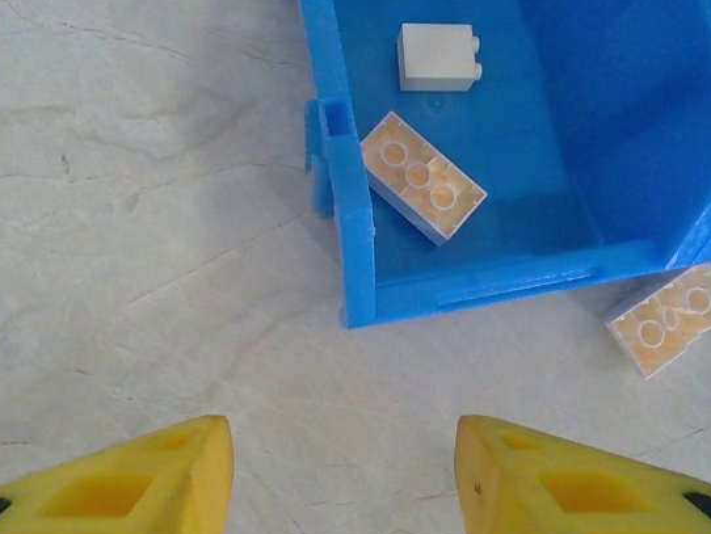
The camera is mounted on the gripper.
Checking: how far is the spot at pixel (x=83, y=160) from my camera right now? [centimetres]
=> 26.5
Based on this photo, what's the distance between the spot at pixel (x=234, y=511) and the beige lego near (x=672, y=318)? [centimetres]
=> 23.6
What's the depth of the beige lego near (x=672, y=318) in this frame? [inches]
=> 10.3
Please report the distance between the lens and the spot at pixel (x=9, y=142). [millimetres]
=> 262
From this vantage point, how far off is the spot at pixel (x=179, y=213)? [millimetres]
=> 266
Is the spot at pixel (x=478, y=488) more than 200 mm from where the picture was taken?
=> nope
